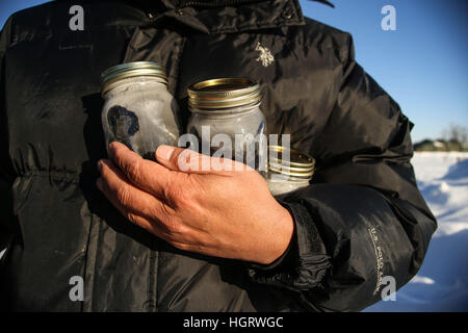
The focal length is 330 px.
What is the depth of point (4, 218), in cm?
44.9
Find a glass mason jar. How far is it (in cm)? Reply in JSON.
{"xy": [138, 107], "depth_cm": 32.6}
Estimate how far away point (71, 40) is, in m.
0.438
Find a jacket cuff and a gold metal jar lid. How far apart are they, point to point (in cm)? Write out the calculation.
Jacket cuff: pixel (296, 256), depth ≈ 35.0 cm
Gold metal jar lid: pixel (223, 94), depth ≈ 31.9 cm
Difference in the image plane ≈ 18.3 cm
Depth difference = 35.0 - 31.9 = 3.1 cm
Distance = √(difference in the image plane² + depth difference²) = √(18.3² + 3.1²) = 18.6 cm
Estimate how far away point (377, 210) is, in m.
0.393
